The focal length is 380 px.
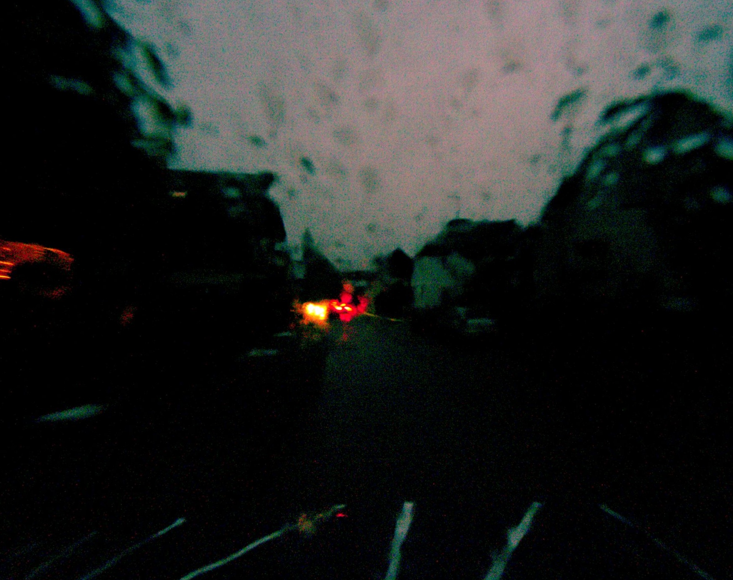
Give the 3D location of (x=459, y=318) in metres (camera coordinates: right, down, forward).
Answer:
(3.41, 0.99, 13.01)

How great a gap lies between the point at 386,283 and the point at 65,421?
5664cm

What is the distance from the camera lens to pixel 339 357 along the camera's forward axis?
12.8m

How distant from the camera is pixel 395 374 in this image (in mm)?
8987

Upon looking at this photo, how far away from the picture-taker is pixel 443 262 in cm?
3183

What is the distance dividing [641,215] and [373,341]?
11995mm

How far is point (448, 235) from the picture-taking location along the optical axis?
3340 cm

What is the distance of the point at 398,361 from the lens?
11.0 m

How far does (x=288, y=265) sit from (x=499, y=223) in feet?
89.3

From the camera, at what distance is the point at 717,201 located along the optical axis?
28.5ft

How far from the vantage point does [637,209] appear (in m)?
13.3

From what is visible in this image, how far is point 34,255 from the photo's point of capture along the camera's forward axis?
10611 mm

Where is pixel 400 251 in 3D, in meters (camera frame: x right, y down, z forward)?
(6.12, -6.12, 61.55)

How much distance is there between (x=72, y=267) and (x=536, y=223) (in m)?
15.0

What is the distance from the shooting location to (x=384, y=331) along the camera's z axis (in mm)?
23100

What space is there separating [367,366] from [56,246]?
842 centimetres

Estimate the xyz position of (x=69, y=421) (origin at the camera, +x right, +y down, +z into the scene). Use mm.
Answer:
(-4024, 1823, 5666)
